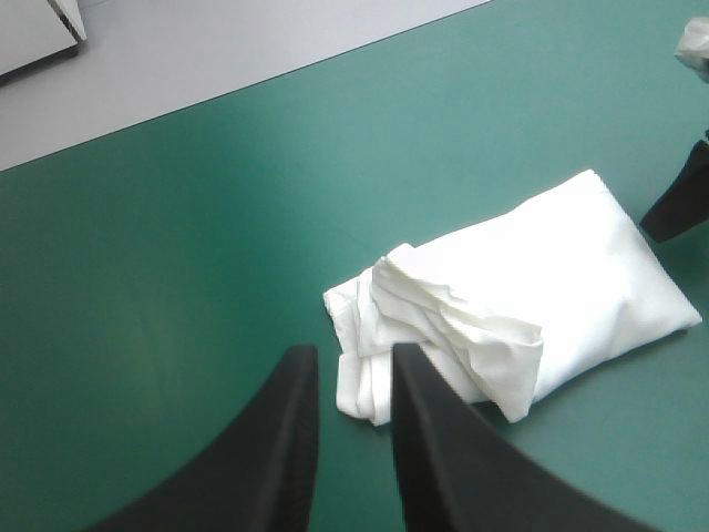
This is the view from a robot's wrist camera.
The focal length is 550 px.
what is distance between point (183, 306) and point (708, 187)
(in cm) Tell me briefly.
Straight-line distance, point (183, 306) to point (708, 187): 43.6 cm.
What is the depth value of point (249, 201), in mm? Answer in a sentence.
From where the picture was taken, point (249, 201) is about 561 mm away.
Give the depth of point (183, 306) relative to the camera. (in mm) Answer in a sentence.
Measured from the camera, point (183, 306) is 512 mm away.
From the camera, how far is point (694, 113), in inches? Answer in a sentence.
From the viewpoint of this photo, point (694, 113) is 21.0 in away.
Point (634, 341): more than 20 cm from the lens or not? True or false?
true
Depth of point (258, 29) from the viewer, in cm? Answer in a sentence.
Looking through the camera, point (258, 29) is about 187.0 cm away.
